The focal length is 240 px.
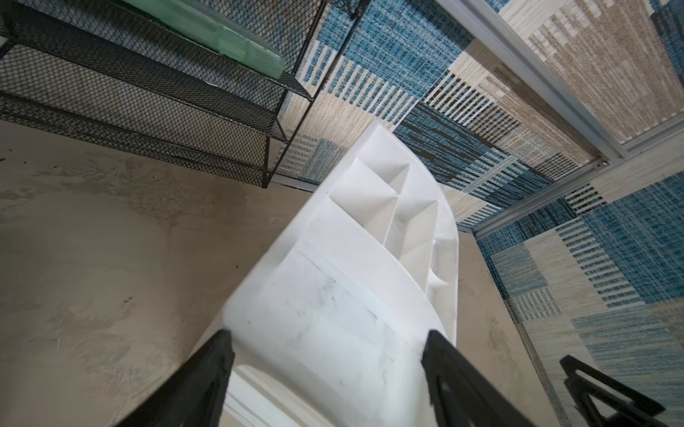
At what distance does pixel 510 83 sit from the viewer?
1.394 feet

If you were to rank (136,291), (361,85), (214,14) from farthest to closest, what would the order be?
(361,85) → (136,291) → (214,14)

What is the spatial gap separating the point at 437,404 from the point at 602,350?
81.4cm

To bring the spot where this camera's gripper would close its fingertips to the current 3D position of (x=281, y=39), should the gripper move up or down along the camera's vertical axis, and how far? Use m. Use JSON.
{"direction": "up", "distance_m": 0.263}

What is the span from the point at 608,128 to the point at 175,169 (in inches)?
35.58

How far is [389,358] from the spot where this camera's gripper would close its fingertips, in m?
0.057

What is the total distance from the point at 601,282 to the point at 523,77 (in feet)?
1.809

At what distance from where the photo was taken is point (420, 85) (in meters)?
0.409

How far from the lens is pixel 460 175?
0.626 m

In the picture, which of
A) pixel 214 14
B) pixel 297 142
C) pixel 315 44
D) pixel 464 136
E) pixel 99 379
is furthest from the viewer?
pixel 464 136

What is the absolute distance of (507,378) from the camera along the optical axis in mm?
546

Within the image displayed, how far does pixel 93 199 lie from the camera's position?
12.67 inches

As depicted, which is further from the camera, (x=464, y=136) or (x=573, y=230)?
(x=573, y=230)

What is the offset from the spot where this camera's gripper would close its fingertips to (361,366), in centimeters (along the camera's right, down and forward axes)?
(1.5, 2.4, 2.5)

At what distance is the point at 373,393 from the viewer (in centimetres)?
11.7

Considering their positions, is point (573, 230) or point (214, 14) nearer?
point (214, 14)

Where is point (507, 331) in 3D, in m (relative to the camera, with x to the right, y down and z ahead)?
(0.473, 0.312, 0.638)

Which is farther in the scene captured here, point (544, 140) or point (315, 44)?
point (544, 140)

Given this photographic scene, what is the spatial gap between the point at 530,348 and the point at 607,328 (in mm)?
175

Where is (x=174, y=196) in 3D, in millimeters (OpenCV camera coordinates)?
(-246, -15, 377)

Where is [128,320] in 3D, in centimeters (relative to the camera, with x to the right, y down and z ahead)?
(-23.6, 12.4, 27.8)

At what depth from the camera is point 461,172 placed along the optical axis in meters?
0.616

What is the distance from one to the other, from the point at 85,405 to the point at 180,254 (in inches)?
6.36

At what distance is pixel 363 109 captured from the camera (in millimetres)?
433

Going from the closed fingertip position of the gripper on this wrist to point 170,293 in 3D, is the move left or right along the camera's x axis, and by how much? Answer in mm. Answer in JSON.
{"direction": "left", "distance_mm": 208}

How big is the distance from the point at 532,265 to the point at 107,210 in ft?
3.268

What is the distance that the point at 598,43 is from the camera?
377 millimetres
